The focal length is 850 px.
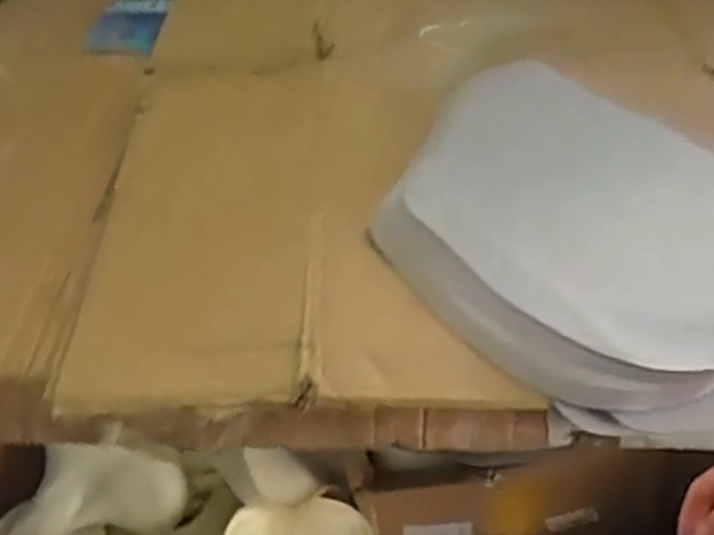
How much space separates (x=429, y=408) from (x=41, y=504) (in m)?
0.717

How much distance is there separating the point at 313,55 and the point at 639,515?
74.8cm

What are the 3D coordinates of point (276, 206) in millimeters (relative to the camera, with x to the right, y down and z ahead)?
(-124, -94, 1327)

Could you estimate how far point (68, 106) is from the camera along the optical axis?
4.084 feet

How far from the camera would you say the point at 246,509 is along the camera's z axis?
1136 millimetres

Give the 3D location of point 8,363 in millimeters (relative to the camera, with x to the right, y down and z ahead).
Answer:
(-395, 109, 982)

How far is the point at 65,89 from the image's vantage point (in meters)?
1.227

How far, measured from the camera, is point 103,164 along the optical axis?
4.279 feet

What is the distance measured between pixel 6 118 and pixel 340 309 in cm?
72.6

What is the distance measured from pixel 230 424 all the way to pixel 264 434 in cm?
3.6

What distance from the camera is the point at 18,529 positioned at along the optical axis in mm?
1221

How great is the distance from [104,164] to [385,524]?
26.70 inches

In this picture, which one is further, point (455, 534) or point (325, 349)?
point (455, 534)

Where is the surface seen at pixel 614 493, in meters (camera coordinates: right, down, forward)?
(0.346, 0.303, 1.135)

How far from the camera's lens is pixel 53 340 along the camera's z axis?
908 millimetres

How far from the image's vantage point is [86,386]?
1.105 metres

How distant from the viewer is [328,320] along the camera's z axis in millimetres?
783

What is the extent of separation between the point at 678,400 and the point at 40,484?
0.888 m

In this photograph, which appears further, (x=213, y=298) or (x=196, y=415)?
(x=213, y=298)

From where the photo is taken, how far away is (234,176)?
4.292ft

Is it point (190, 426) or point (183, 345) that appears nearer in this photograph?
point (190, 426)
